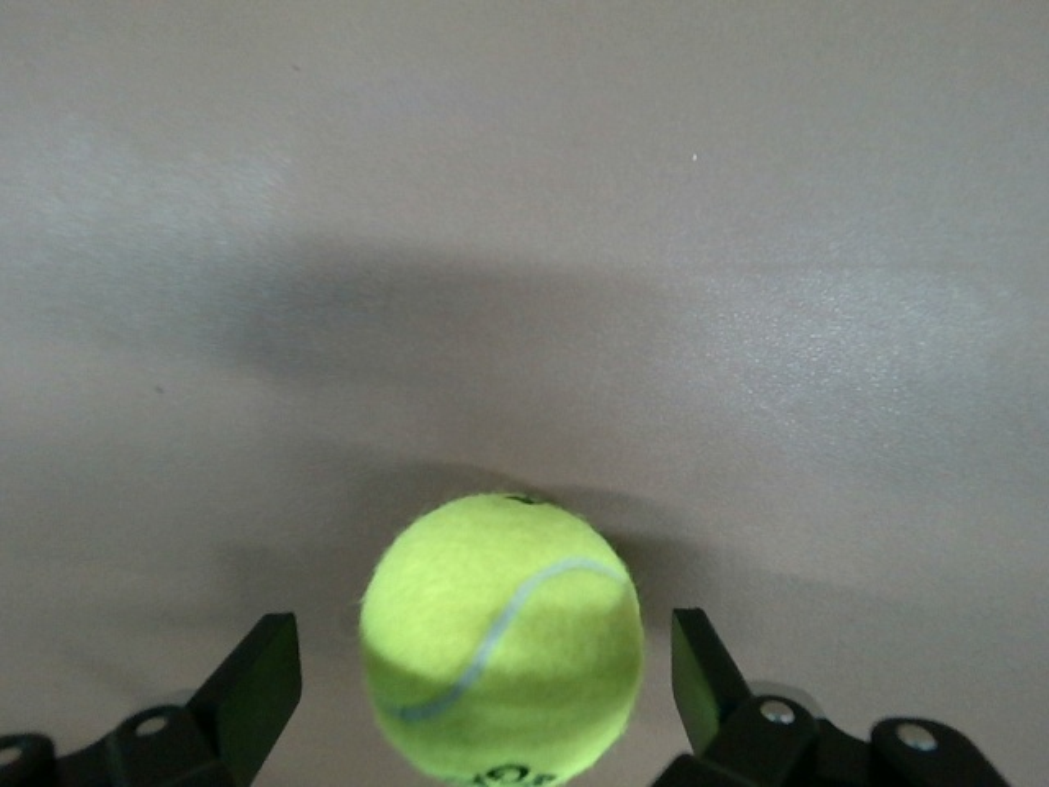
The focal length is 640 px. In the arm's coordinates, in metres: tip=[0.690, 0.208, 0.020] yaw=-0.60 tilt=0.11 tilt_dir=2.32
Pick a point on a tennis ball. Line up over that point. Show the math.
Tennis ball: pixel (504, 638)
Spot straight below the gripper: (487, 627)
Error right in the picture ≈ 0.010 m
Error up in the picture ≈ 0.014 m
Picture right, in the arm's axes = (cos(yaw), sin(yaw)) = (cos(-0.60), sin(-0.60)) = (0.825, -0.565)
Picture up, in the arm's axes = (-sin(yaw), cos(yaw)) = (0.565, 0.825)
Move = error right * picture right + error up * picture up = 0.010 * (0.825, -0.565) + 0.014 * (0.565, 0.825) = (0.016, 0.006) m
Goal = tip + move = (0.690, 0.208) + (0.016, 0.006) = (0.706, 0.214) m
Length of the move = sqrt(0.016^2 + 0.006^2) = 0.017 m
Lined up already (within 0.02 m)? 0.017 < 0.02, so yes
